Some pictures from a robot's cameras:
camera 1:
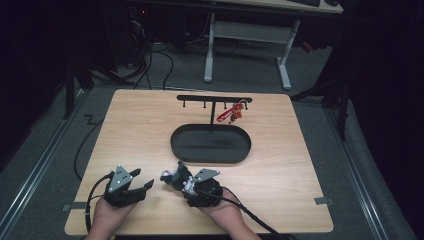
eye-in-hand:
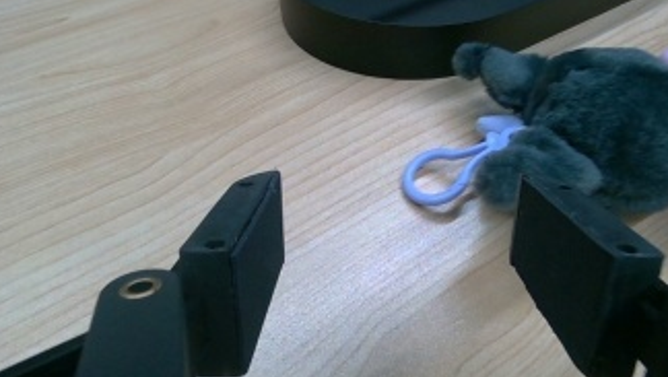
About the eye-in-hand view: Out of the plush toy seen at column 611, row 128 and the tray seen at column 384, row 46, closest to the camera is the plush toy.
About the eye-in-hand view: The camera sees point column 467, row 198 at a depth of 17.7 cm.
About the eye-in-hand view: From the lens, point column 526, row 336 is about 14.1 cm away.
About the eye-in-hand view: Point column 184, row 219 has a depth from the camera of 17.8 cm.
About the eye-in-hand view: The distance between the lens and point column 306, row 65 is 24.0 cm.
